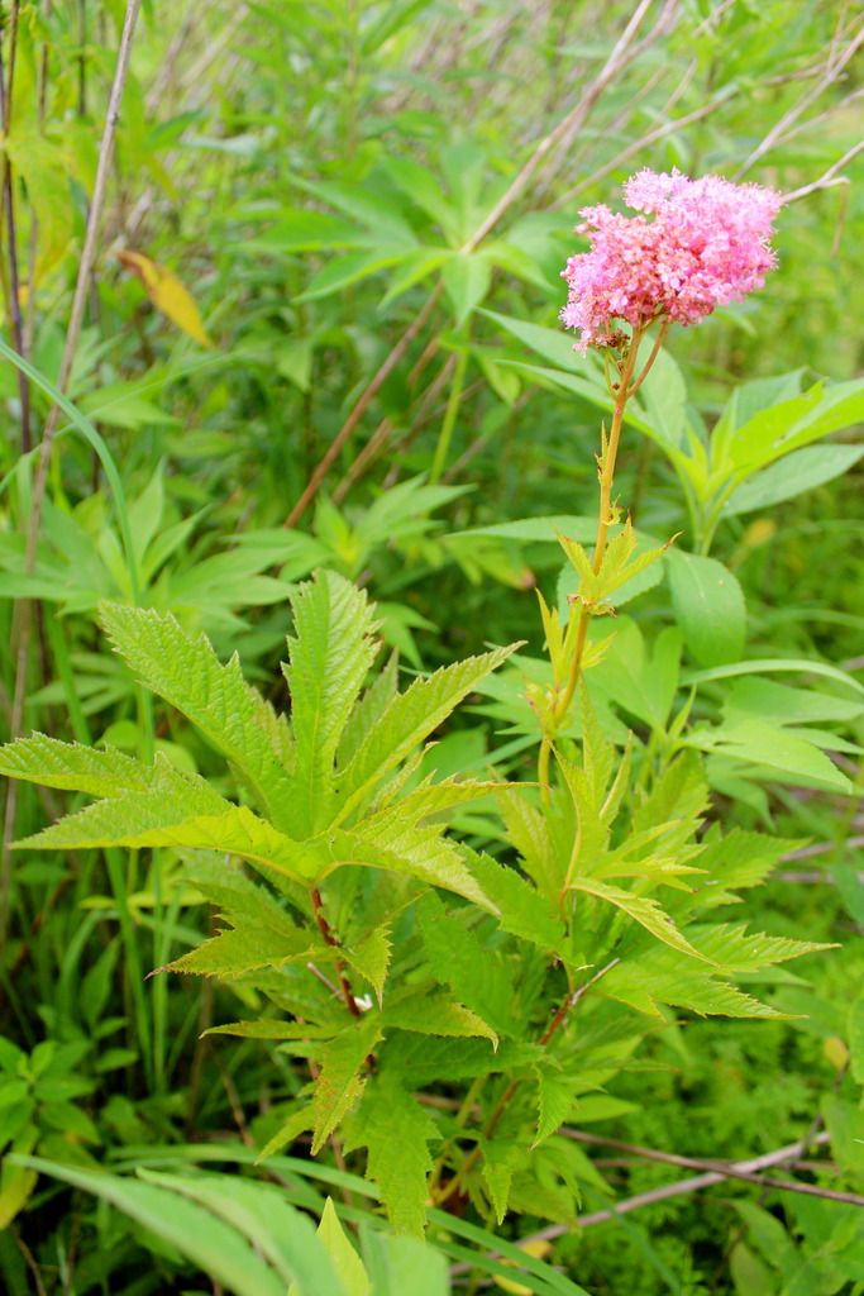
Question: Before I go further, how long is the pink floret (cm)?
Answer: 10.1

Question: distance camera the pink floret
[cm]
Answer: 58.8

